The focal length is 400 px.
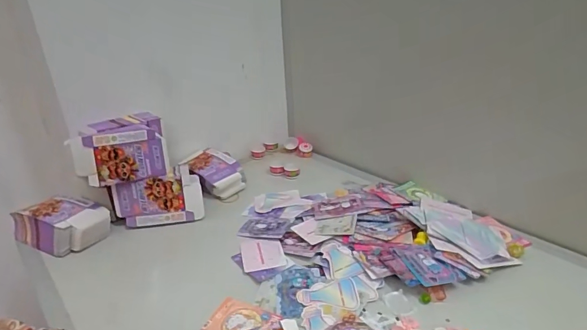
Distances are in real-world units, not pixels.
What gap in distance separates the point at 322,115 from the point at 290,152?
0.685ft

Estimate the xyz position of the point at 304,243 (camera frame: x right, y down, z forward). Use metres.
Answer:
(0.018, 0.125, 0.636)

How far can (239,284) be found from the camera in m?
0.684

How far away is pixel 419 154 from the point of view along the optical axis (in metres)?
0.758

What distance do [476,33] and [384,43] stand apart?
0.114 meters

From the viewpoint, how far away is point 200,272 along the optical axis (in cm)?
69.3

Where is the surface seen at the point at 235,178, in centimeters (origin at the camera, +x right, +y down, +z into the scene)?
(-11.6, 2.8, 80.3)

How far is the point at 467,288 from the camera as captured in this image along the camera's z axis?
542mm

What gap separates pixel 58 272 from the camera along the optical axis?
2.202 feet

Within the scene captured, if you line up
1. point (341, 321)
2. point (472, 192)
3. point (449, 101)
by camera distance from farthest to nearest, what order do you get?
point (472, 192) → point (449, 101) → point (341, 321)

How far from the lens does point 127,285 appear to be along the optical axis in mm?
690

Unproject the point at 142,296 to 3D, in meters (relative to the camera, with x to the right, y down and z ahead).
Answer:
(-0.262, 0.228, 0.688)

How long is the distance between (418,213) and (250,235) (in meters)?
0.290

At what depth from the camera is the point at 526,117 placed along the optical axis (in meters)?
0.601

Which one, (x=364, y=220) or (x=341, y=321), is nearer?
(x=341, y=321)

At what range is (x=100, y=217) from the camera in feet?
2.205

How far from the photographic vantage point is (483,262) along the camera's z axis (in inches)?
21.89

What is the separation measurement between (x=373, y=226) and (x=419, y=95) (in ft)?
0.741

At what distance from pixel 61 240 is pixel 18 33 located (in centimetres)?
39.6

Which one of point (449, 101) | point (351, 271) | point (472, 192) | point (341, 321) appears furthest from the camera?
point (472, 192)

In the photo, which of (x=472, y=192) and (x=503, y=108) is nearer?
(x=503, y=108)

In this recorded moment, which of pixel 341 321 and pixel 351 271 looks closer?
pixel 341 321

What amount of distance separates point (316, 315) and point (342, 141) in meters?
0.450
